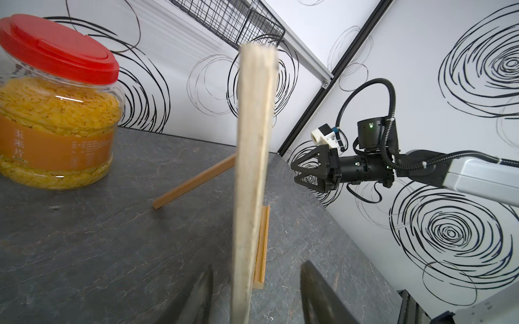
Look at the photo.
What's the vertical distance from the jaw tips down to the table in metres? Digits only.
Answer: 0.239
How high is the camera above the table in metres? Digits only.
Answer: 0.317
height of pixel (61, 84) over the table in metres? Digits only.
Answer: 0.167
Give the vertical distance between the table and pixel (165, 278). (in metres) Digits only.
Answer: 0.000
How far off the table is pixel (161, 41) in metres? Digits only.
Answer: 0.215
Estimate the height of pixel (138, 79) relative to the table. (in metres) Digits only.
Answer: 0.109
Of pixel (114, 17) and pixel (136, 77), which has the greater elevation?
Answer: pixel (114, 17)
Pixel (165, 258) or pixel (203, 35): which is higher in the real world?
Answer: pixel (203, 35)
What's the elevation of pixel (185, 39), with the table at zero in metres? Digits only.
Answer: 0.246
